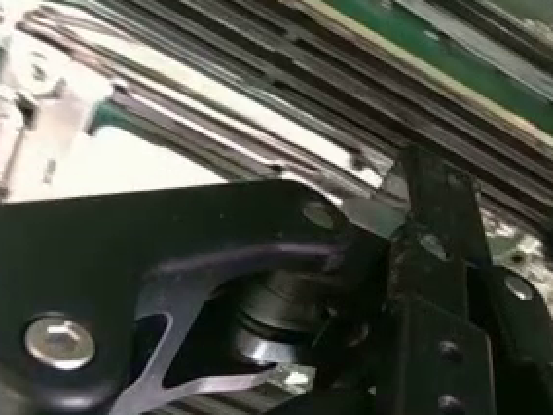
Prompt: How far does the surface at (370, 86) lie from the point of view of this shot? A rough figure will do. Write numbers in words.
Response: sixteen centimetres

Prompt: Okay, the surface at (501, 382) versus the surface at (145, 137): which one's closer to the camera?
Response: the surface at (501, 382)

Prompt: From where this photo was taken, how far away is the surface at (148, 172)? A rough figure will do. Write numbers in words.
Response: eighteen centimetres

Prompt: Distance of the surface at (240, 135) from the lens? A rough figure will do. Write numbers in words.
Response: seventeen centimetres

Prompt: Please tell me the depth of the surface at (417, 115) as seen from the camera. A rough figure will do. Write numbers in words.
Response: sixteen centimetres

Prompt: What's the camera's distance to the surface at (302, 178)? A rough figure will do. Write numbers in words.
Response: seventeen centimetres

